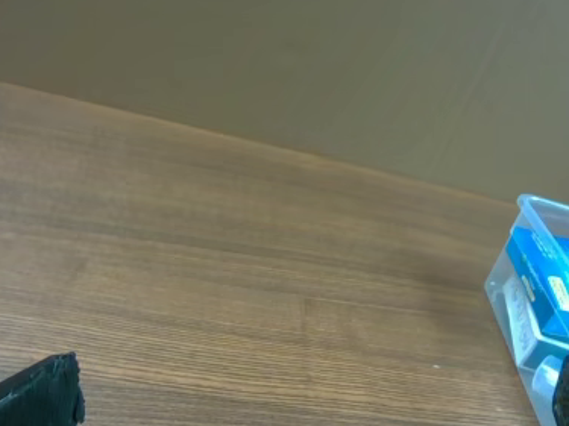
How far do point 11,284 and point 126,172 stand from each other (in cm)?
17.3

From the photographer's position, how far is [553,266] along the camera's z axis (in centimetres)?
37.8

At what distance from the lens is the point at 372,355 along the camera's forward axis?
0.36 meters

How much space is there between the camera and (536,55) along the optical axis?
0.56 m

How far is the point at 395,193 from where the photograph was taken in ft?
1.95

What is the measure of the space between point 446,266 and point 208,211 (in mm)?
240

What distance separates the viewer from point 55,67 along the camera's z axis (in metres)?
0.56

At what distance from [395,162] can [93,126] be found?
0.36 metres

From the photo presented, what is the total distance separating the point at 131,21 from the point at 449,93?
37.2cm

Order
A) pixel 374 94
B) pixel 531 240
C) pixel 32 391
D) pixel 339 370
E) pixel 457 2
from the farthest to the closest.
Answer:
pixel 374 94
pixel 457 2
pixel 531 240
pixel 339 370
pixel 32 391

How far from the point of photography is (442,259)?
49.3 centimetres

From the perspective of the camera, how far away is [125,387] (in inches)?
11.31

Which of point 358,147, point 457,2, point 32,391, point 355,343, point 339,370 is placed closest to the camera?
point 32,391

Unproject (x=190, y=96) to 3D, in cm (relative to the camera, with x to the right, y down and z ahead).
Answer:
(-10.9, -13.7, 58.3)

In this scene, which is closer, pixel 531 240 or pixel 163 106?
pixel 531 240

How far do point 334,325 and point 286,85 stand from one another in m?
0.31

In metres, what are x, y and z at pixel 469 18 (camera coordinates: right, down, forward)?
(0.208, -0.218, 0.534)

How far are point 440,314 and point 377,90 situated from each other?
0.29 meters

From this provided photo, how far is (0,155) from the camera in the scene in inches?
17.72

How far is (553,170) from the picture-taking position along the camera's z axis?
25.23 inches

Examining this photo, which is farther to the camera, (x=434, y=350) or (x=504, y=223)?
(x=504, y=223)

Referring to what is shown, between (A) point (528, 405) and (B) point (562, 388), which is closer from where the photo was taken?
(B) point (562, 388)

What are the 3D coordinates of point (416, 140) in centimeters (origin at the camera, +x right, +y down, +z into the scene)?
(16.8, -9.3, 61.6)
